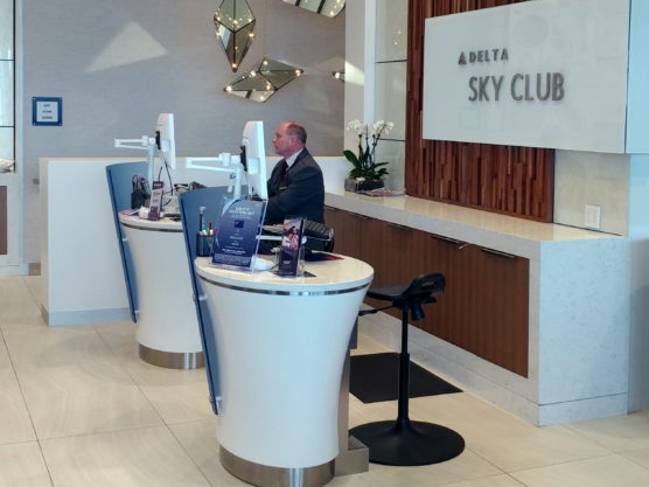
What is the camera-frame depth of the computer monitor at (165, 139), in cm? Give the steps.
Edges: (167, 112), (170, 174)
True size parallel to the image plane ≈ 36.7 cm
Size in pixels = √((170 - 167)² + (174 - 112)²) = 62 px
Focal length ≈ 950 px
Distance from the camera = focal length × true size / size in pixels = 950 × 36.7 / 62 = 562.3 cm
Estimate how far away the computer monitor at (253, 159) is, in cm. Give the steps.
Edges: (255, 120), (262, 198)
True size parallel to the image plane ≈ 34.5 cm
Size in pixels = √((262 - 255)² + (198 - 120)²) = 78 px
Distance from the camera = focal length × true size / size in pixels = 950 × 34.5 / 78 = 420.2 cm
